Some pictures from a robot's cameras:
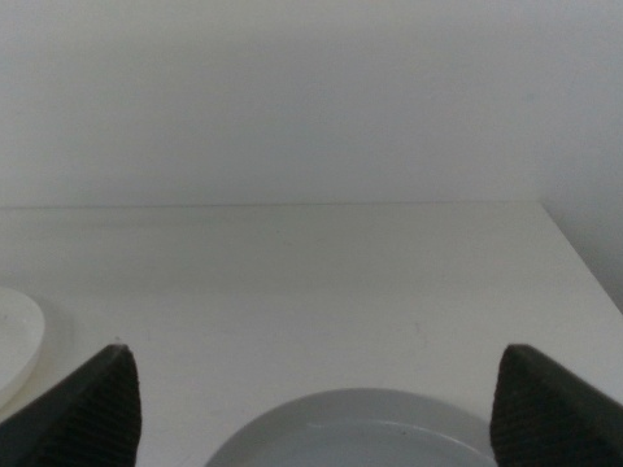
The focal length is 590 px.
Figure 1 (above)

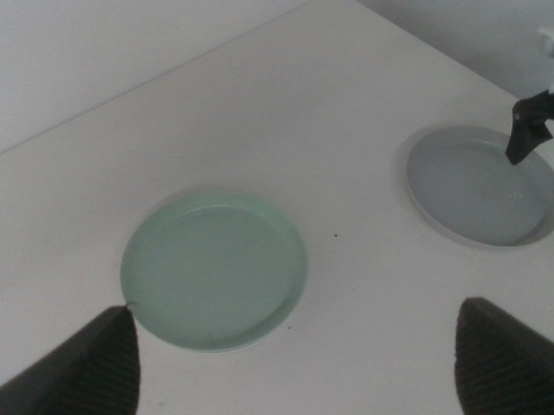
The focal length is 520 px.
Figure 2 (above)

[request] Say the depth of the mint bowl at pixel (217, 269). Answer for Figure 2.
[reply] Depth: 546 mm.
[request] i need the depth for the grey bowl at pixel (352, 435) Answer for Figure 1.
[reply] Approximately 343 mm.
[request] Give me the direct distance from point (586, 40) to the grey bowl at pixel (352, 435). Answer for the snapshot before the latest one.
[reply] ~455 mm
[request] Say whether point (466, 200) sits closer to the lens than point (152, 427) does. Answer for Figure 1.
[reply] no
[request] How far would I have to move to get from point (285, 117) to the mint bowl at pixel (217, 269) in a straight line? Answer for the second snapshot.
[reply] My estimate is 250 mm.
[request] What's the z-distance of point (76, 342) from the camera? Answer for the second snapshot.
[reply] 97 mm or so.
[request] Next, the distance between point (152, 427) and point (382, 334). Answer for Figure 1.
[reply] ~177 mm
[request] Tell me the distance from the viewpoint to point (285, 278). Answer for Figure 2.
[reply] Depth: 541 mm.
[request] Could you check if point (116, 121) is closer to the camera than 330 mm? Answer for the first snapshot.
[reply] no
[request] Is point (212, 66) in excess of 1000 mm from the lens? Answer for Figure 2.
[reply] no
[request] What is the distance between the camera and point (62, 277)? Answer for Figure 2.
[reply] I'd estimate 538 mm.
